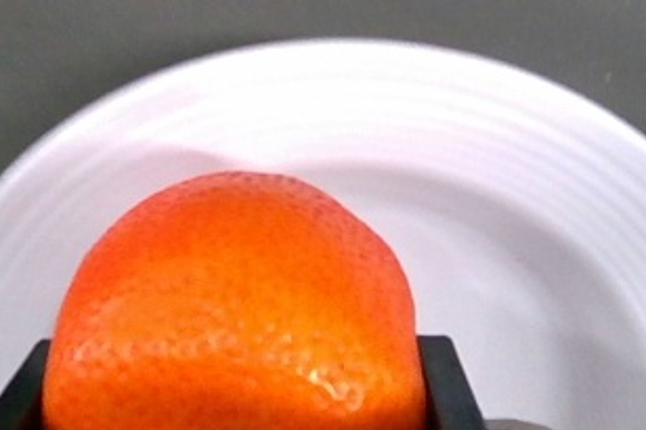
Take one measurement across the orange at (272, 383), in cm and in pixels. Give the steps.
Real size: about 6.0 cm
Endpoints: (42, 383), (422, 383)
Apparent size = 422 - 42 = 380 px
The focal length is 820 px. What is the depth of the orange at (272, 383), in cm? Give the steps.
Distance from the camera = focal length * real size / apparent size = 820 * 6.0 / 380 = 12.9 cm
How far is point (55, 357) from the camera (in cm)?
12.9
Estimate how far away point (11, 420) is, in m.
0.128
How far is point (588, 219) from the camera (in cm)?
18.7
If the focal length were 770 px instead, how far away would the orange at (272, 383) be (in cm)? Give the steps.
Distance from the camera = focal length * real size / apparent size = 770 * 6.0 / 380 = 12.2 cm
